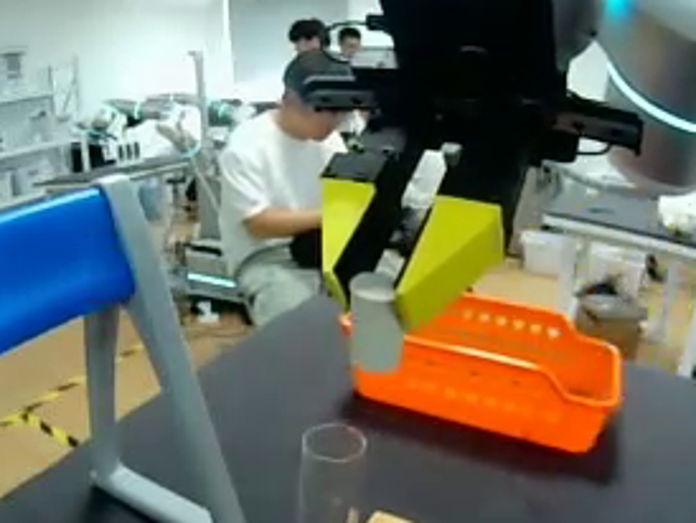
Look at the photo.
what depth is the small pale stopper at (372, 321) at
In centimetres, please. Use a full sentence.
Looking through the camera, the small pale stopper at (372, 321) is about 15.7 centimetres away.
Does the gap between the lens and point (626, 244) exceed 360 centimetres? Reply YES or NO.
NO
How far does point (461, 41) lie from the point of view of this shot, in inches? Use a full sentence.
The depth of point (461, 41) is 7.8 inches.
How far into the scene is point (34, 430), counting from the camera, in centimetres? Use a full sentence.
Point (34, 430) sits 171.0 centimetres from the camera.
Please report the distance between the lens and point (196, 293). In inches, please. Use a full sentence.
From the lens, point (196, 293) is about 112.2 inches away.
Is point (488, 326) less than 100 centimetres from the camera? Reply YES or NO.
YES
